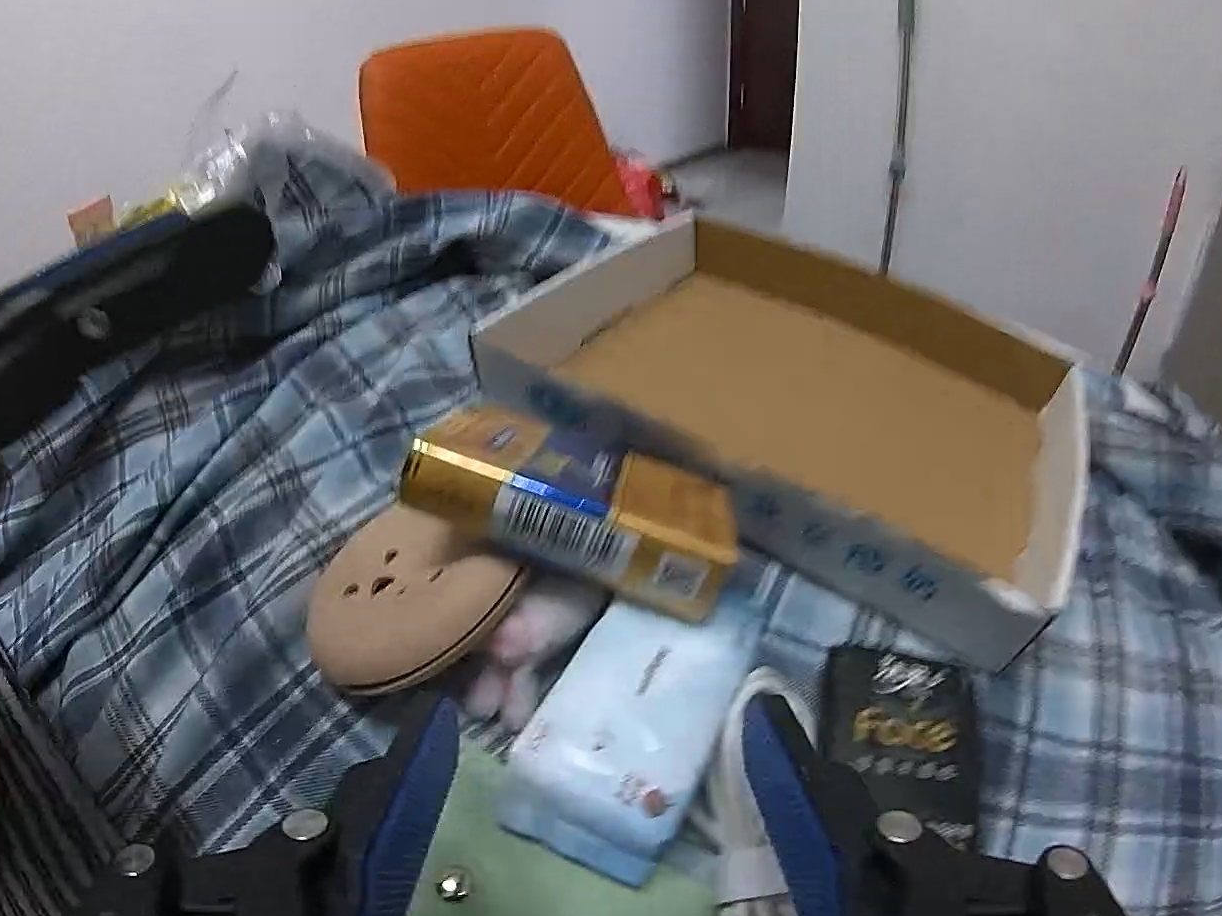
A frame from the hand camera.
Q1. To pick up the blue tissue pack, how wide is it across in mm? Format: JSON
A1. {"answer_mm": 41}

Q2. Please determine how far apart the gold packet at (576,509) and the empty cardboard box at (806,398) are. Use mm. Format: JSON
A2. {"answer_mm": 173}

Q3. Need depth of the gold packet at (576,509) from the camera. Use mm. Format: JSON
A3. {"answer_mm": 147}

Q4. Estimate how far the blue plaid shirt at (197,499) lies from the tan round pouch at (406,603) in the physical scene. Use mm. Format: JSON
A4. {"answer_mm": 151}

Q5. What's the distance between the blue tissue pack at (636,739) and the black packet at (900,739) in mm? Format: JSON
A5. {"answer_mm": 72}

